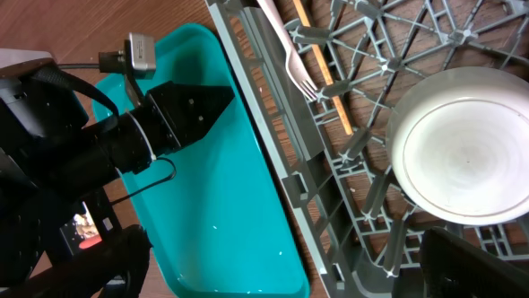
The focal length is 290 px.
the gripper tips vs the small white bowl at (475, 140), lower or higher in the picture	lower
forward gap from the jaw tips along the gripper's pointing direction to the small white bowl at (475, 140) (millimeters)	97
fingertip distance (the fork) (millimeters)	231
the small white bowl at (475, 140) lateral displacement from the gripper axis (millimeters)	right: 123
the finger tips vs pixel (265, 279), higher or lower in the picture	higher
